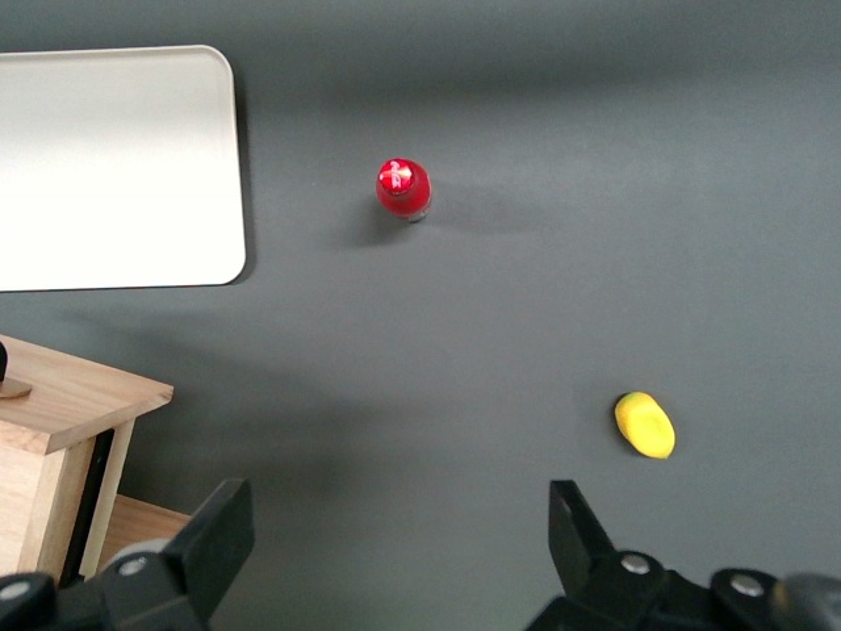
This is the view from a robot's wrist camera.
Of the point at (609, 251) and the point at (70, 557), the point at (70, 557) is higher.
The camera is 61.5 centimeters above the tabletop.
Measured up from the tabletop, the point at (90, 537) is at 22.9 centimeters.
